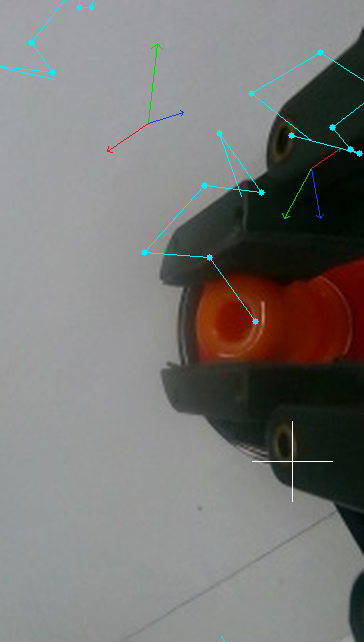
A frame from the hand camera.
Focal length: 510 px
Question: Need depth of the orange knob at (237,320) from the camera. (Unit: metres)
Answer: about 0.095 meters

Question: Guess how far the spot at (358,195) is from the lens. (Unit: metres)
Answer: about 0.078 meters

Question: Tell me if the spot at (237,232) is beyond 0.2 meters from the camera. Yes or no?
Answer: no

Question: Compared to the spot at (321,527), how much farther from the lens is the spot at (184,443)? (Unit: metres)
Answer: about 0.029 meters

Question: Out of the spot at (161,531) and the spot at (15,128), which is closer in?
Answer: the spot at (161,531)

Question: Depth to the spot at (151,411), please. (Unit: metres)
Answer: about 0.165 meters

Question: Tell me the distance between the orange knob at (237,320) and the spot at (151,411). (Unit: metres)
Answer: about 0.079 meters

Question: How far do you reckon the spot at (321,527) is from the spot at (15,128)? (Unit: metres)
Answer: about 0.197 meters

